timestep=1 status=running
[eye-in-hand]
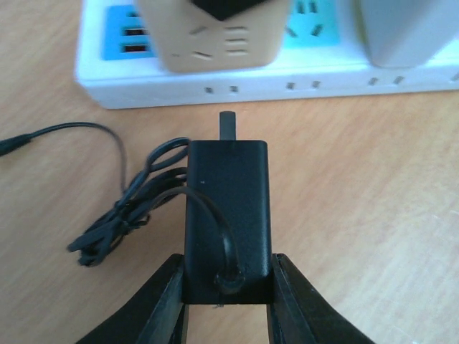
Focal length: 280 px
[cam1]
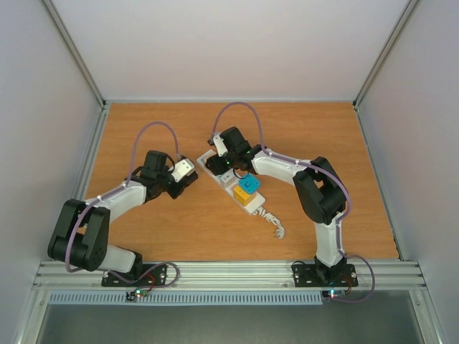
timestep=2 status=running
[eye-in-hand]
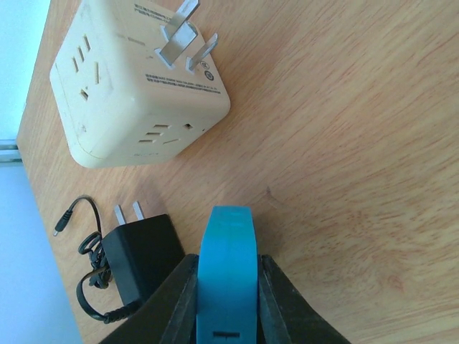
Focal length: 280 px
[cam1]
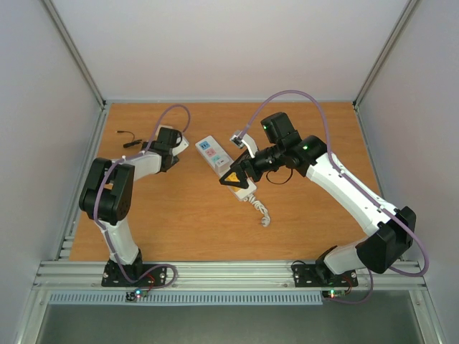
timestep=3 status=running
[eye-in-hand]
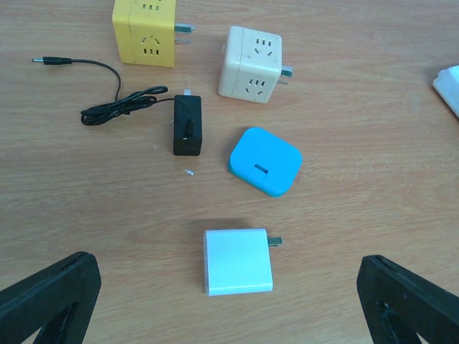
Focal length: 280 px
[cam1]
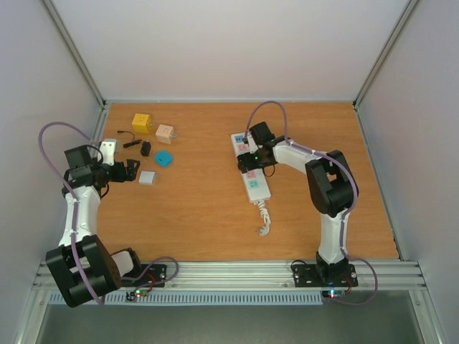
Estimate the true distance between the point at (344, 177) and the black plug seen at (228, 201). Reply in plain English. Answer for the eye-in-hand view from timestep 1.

The vector from the point at (344, 177) to the black plug seen at (228, 201) has a length of 0.087 m.

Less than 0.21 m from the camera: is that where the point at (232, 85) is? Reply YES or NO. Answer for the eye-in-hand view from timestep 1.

YES

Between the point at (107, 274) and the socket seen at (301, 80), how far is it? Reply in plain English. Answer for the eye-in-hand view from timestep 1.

Measured point to point, the socket seen at (301, 80) and the point at (107, 274) are 0.138 m apart.

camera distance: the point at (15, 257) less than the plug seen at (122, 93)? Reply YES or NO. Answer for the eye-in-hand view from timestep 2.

NO

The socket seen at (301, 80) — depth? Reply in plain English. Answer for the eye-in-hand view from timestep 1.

The depth of the socket seen at (301, 80) is 0.139 m.

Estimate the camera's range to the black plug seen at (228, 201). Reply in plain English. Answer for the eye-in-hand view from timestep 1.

The photo places the black plug seen at (228, 201) at a depth of 0.085 m.

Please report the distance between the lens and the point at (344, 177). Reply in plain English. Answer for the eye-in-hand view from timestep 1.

The point at (344, 177) has a depth from the camera of 0.147 m.

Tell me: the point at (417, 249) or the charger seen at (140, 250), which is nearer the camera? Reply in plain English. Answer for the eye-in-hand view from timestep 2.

Looking at the point at (417, 249) and the charger seen at (140, 250), what sits nearer the lens is the point at (417, 249).

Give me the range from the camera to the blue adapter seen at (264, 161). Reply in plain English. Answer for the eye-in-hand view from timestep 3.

The camera sees the blue adapter seen at (264, 161) at a depth of 0.274 m.

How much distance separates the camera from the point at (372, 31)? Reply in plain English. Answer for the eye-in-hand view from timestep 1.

From where the picture was taken, the point at (372, 31) is about 0.130 m away.

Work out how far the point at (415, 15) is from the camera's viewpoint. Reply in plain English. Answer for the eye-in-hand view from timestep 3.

Looking through the camera, the point at (415, 15) is about 0.454 m away.

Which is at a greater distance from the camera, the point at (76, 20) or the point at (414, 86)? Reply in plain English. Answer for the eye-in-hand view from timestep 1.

Checking the point at (76, 20) against the point at (414, 86), the farther from the camera turns out to be the point at (76, 20).

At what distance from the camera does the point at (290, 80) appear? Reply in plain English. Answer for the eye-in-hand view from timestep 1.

The camera sees the point at (290, 80) at a depth of 0.140 m.

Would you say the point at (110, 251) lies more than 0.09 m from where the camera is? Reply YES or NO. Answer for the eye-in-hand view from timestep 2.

YES

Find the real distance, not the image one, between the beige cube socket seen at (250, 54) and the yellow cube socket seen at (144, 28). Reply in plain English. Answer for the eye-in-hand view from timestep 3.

As the crow flies, the beige cube socket seen at (250, 54) to the yellow cube socket seen at (144, 28) is 0.106 m.

